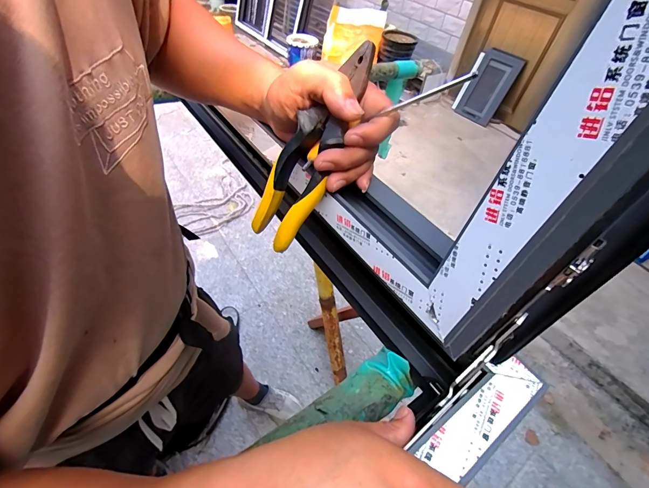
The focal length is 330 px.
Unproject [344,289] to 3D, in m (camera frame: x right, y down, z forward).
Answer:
(0.026, 0.059, 0.419)

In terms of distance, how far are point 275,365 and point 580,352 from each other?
4.883 feet

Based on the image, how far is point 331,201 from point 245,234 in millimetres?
1775

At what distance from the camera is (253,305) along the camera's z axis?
5.519 feet

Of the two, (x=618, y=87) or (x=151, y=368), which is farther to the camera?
(x=151, y=368)

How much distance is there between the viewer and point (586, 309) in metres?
1.69

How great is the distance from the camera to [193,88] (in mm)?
396

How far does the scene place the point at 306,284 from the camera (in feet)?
5.89

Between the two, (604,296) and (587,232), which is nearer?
(587,232)

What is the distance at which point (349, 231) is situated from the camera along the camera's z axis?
1.005 ft

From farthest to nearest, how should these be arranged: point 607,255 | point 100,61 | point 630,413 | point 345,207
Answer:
point 630,413, point 345,207, point 100,61, point 607,255

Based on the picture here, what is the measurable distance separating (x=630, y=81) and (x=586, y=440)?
6.266 feet

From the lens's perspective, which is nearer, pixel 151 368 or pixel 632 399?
pixel 151 368

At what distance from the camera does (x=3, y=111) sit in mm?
183

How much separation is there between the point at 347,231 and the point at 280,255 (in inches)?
64.47

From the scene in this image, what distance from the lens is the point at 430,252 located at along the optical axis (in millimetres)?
284

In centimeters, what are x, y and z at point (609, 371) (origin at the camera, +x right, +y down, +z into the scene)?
(134.4, 59.8, 153.4)

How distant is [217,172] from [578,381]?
2.53 metres

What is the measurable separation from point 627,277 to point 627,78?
2383mm

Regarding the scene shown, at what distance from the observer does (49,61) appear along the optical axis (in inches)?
7.21

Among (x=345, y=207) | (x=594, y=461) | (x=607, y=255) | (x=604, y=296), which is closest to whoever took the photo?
(x=607, y=255)

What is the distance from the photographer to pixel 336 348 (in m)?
1.27

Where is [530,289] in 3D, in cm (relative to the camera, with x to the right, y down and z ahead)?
(13.3, 2.9, 21.1)
